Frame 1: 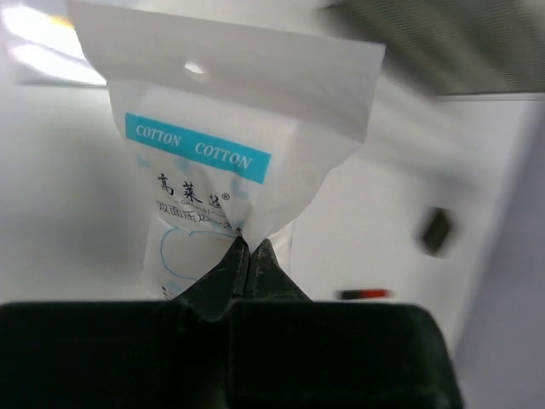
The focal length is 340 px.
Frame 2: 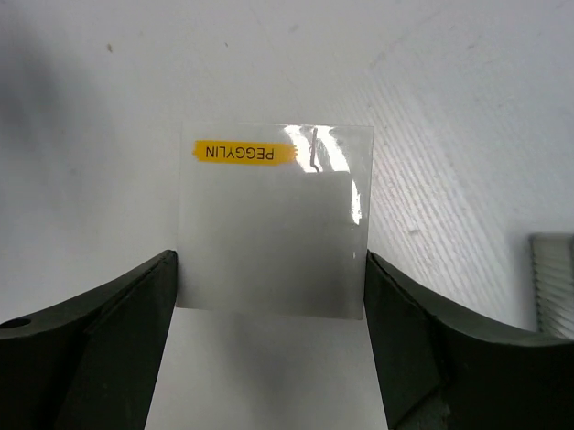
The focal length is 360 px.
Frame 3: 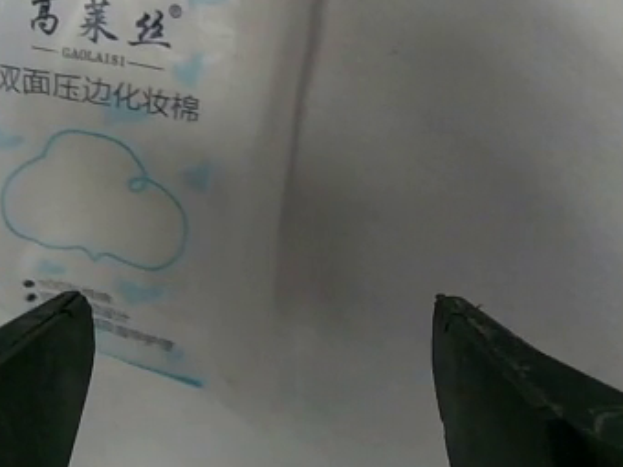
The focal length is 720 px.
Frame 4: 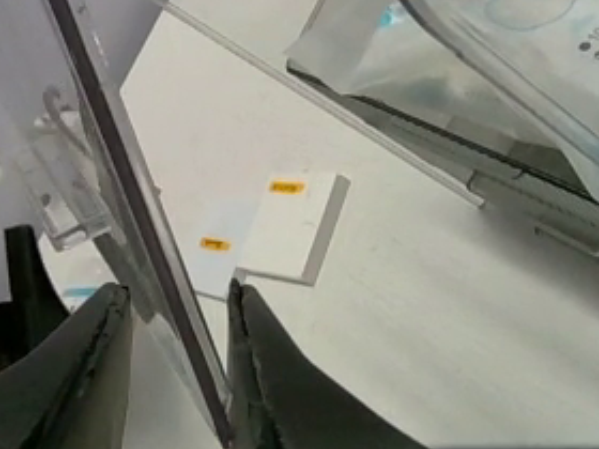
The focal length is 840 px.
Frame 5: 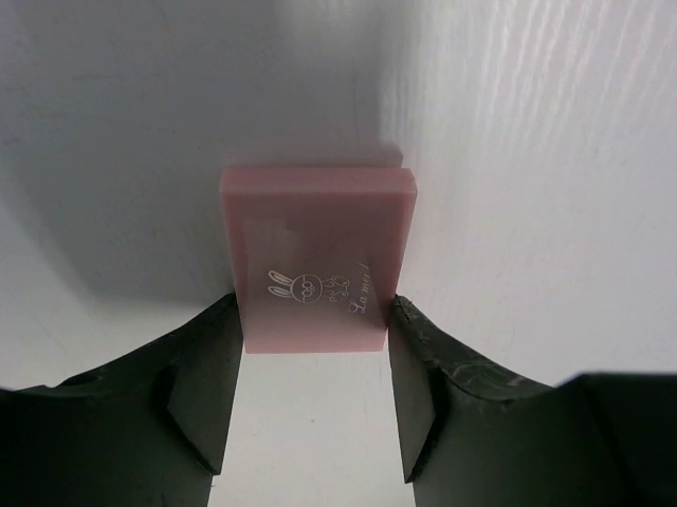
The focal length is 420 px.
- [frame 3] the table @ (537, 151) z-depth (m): 0.187
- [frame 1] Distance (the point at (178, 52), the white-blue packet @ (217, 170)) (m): 0.045
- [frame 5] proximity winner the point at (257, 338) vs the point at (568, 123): point at (568, 123)
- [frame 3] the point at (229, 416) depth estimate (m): 0.249
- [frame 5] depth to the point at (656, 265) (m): 0.169
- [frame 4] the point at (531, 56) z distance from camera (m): 0.274
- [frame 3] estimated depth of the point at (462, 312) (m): 0.131
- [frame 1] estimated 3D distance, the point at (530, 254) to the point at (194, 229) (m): 0.746
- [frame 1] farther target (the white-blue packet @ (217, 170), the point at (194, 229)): point at (194, 229)
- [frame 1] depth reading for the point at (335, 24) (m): 0.362
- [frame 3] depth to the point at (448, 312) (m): 0.133
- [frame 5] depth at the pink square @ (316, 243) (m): 0.114
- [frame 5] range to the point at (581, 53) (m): 0.102
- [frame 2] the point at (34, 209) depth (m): 0.305
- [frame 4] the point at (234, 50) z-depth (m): 0.777
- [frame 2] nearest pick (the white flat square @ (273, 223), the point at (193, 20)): white flat square @ (273, 223)
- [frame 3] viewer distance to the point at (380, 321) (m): 0.219
